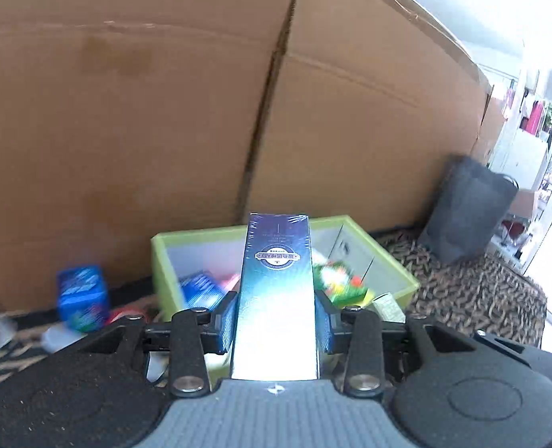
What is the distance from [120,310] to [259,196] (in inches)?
8.69

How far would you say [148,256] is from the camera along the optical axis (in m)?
0.333

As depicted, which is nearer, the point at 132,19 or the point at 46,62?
the point at 46,62

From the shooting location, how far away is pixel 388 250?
537mm

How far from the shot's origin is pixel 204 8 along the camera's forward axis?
0.710 feet

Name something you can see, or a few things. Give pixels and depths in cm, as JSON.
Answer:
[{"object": "long blue-green box", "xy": [275, 294], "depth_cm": 13.8}, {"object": "blue packet", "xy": [81, 297], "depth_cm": 23.3}, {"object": "dark grey bag", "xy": [467, 214], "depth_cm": 51.1}, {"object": "green box", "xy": [395, 269], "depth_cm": 33.7}]

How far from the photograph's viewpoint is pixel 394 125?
17.22 inches

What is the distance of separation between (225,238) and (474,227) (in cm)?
50.1

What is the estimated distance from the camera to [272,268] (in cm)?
15.1

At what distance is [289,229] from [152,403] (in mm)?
137

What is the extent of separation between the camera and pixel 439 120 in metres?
0.492

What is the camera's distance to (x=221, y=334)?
0.324ft

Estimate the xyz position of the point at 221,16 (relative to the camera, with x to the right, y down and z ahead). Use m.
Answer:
(-0.053, -0.199, 0.232)

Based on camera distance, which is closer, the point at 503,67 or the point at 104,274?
the point at 104,274

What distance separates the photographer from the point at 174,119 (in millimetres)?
269

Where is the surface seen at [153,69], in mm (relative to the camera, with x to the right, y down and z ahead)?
(-112, -140, 227)

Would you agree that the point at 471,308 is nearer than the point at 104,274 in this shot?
No

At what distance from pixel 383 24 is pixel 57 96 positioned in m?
0.397
